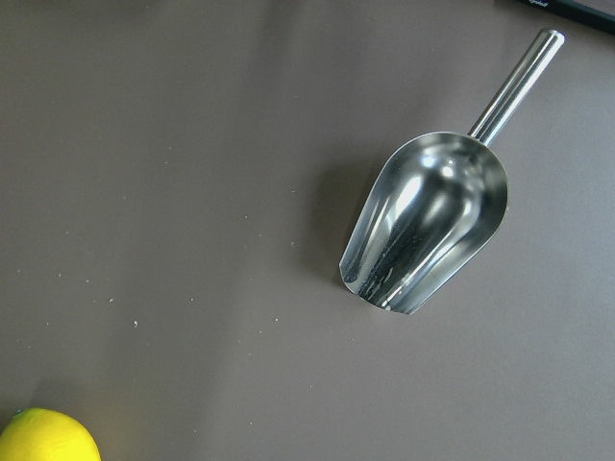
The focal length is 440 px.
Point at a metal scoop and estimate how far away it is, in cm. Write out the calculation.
Position in the image: (434, 208)
Edges: (428, 134), (504, 211)
Size in pixels = √((504 - 428)² + (211 - 134)²) = 108 px
Actual size ≈ 8.0 cm
Distance from the camera = focal length × actual size / size in pixels = 440 × 8.0 / 108 = 32.6 cm
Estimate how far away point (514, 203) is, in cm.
36.8
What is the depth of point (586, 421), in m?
0.370
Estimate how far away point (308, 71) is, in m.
0.363
